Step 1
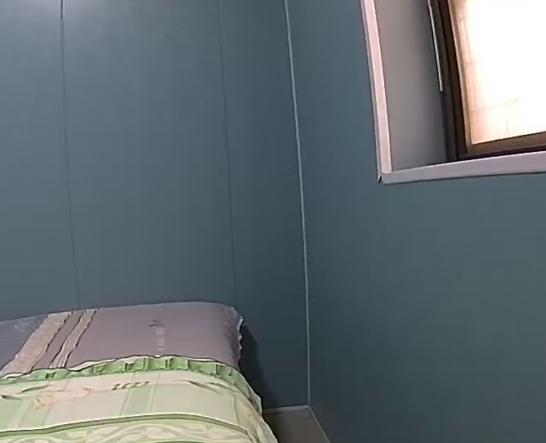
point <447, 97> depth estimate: 106.9 cm
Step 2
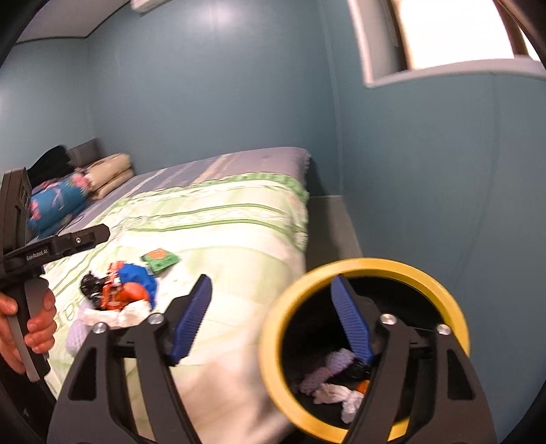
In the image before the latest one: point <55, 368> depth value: 106.6 cm
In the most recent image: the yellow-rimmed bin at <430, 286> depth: 23.3 cm
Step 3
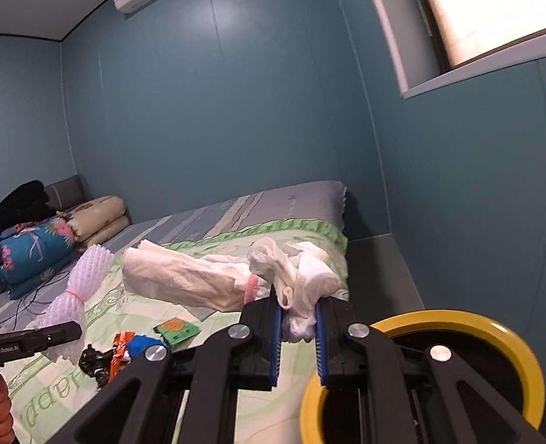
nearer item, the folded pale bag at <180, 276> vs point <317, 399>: the folded pale bag at <180, 276>
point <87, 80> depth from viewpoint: 183.8 cm
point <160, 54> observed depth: 165.3 cm
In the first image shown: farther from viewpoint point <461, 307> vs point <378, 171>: point <378, 171>
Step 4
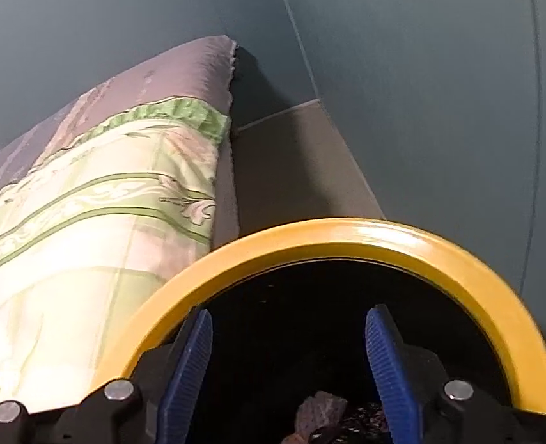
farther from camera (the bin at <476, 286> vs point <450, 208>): point <450, 208>
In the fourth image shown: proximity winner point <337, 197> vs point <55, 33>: point <337, 197>
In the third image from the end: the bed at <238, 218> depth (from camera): 52.4 cm
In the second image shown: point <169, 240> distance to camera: 52.5 cm
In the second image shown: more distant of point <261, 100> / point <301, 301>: point <261, 100>
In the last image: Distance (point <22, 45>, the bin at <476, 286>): 190.1 cm
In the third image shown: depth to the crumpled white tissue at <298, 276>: 10.8 cm
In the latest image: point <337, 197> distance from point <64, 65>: 132.1 cm
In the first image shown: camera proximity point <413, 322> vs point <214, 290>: point <413, 322>
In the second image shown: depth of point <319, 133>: 152.7 cm
